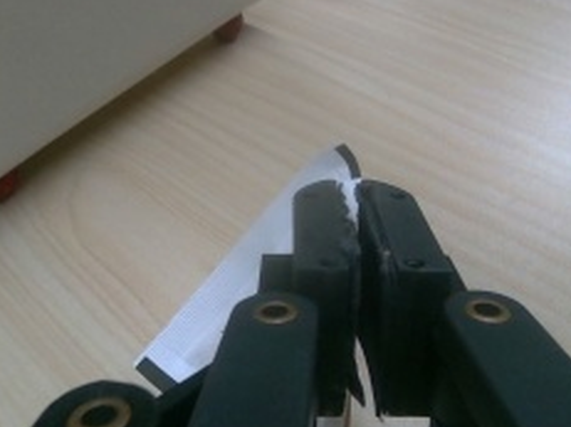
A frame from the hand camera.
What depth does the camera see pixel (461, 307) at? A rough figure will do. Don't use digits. three inches
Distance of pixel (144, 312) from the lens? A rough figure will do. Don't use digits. six inches
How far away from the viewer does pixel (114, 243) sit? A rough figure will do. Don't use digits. seven inches
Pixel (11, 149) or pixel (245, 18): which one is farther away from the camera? pixel (245, 18)
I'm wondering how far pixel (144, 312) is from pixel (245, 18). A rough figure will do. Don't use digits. six inches
